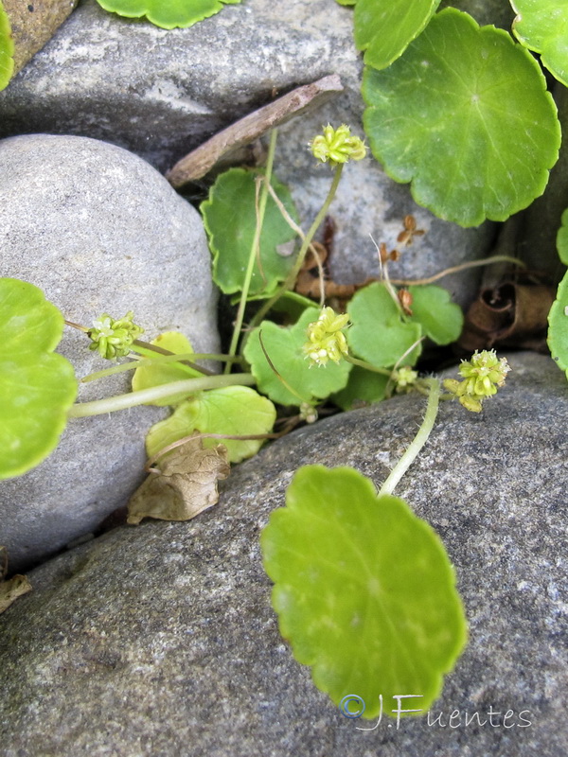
Q: What does the small green leaf near (x=363, y=590) measure lengthwise (inches)? Just the number.
A: 1
Q: Which of the pale green stem near (x=254, y=250) and the small green leaf near (x=363, y=590) is the camera farther from?
A: pale green stem
